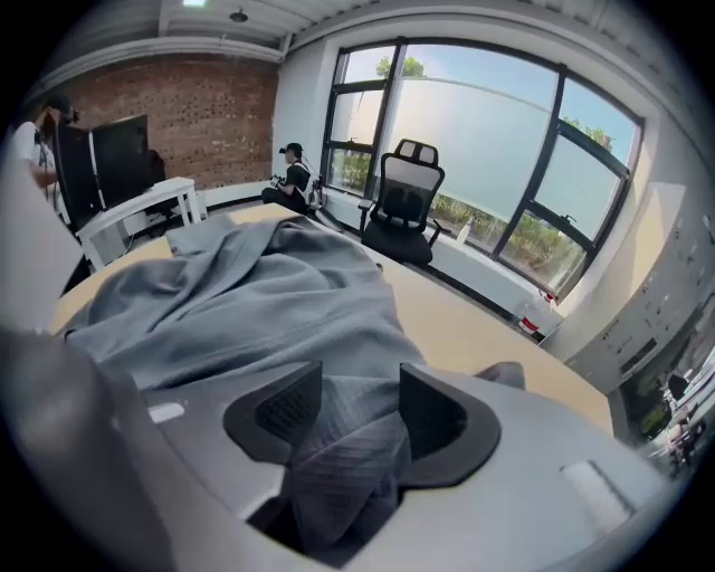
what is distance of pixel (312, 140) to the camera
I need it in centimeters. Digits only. 184.4
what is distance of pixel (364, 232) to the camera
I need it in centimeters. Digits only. 117.1
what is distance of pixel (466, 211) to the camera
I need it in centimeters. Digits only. 150.5
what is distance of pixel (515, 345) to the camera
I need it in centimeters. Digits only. 20.0
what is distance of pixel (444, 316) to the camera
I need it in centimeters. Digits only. 22.2
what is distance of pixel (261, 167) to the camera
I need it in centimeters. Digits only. 234.5
